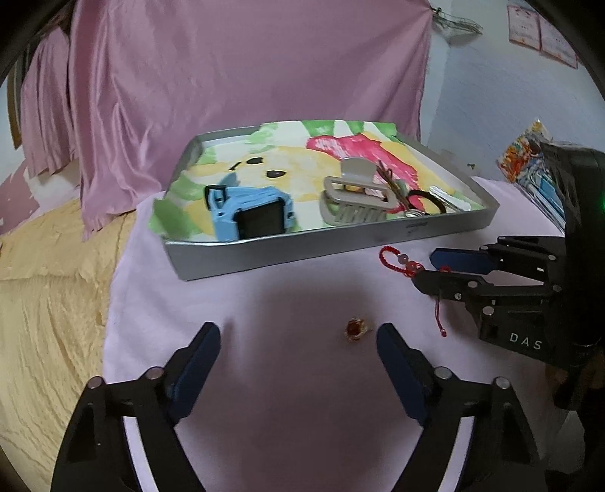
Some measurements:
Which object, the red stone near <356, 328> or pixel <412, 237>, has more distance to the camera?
I think pixel <412, 237>.

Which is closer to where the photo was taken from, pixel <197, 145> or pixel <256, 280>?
Looks like pixel <256, 280>.

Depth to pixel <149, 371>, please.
About 6.6 centimetres from the camera.

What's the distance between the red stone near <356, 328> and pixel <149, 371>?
Somewhere around 11.0 centimetres.

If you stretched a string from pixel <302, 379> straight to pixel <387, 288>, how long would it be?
~8.6 centimetres

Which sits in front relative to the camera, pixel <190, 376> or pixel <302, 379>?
The closer one is pixel <190, 376>.

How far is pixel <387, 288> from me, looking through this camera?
15.7 centimetres, roughly.

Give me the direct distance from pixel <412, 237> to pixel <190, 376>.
They're about 19.1 centimetres apart.

